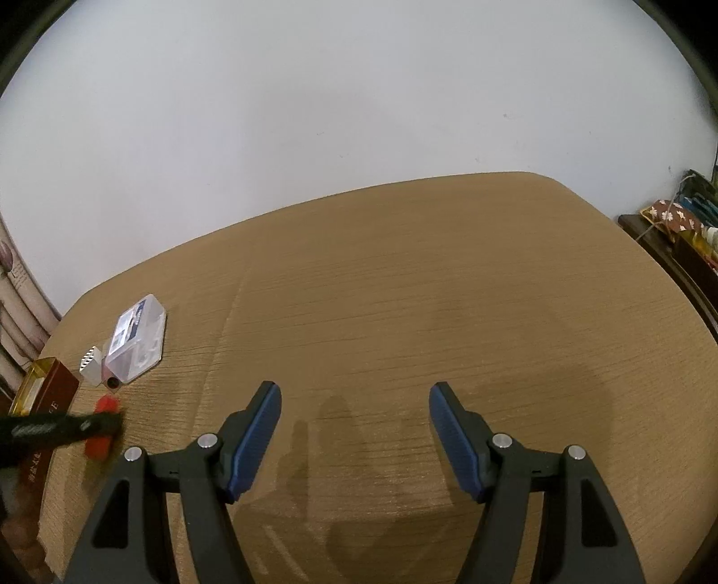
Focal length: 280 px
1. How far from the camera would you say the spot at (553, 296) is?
7.5 in.
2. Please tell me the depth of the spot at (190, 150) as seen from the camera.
14.9 in.
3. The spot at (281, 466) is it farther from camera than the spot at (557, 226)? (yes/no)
No.
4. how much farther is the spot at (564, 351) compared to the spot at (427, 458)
0.9 in.
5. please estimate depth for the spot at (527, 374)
6.0 in.
